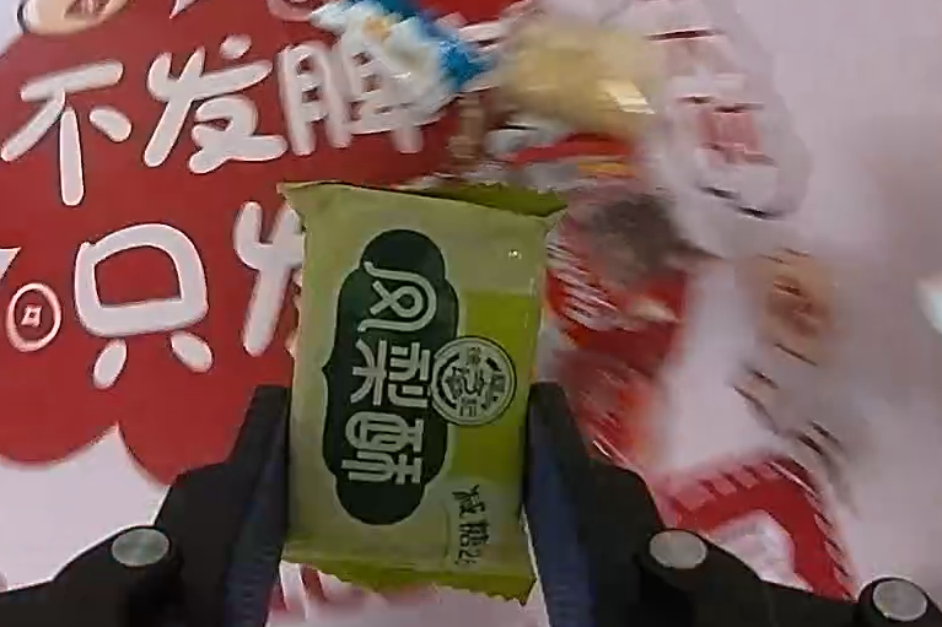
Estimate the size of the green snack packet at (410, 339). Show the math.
Actual size ≈ 6.4 cm
Edge pixels: (400, 584), (417, 193)
Size in the image = √((417 - 400)² + (584 - 193)²) = 391 px
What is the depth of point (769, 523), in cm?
27.2
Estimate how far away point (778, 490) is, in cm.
27.9
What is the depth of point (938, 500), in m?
0.276
